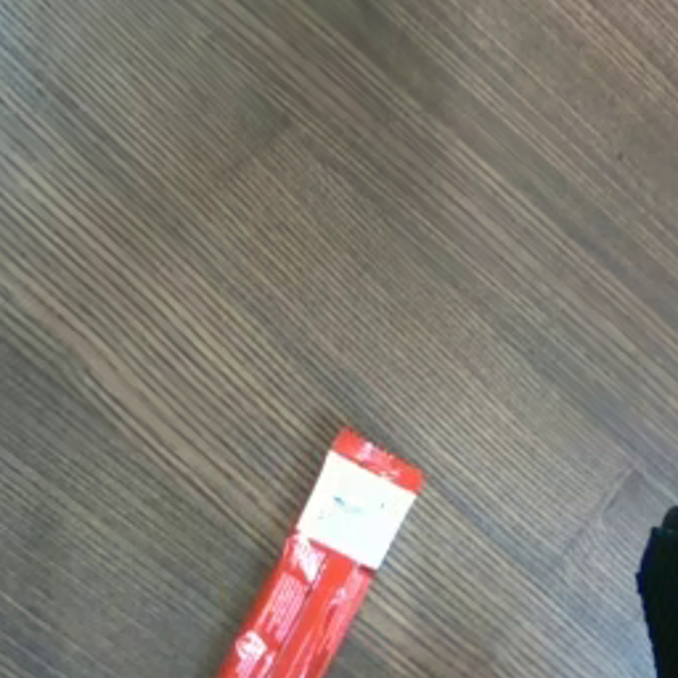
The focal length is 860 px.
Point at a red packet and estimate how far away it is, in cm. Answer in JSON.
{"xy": [364, 493], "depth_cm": 25.9}
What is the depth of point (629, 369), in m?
0.29
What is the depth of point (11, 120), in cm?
24.7
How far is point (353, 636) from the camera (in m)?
0.26
